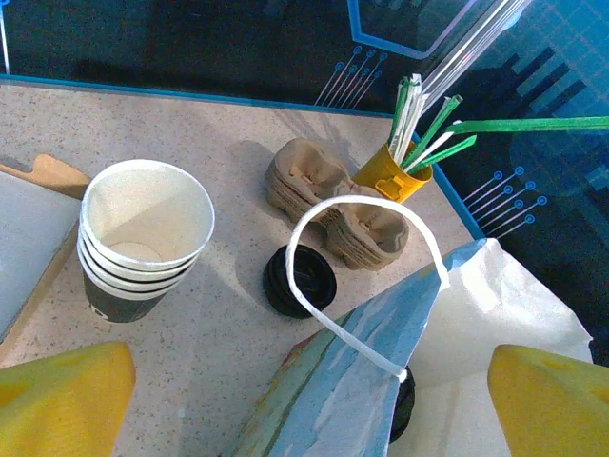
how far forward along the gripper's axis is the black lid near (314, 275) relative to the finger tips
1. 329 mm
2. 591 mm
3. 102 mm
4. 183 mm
1
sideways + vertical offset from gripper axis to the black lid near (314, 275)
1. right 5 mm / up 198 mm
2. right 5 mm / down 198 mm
2
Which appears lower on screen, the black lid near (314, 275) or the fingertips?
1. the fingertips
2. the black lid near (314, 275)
1
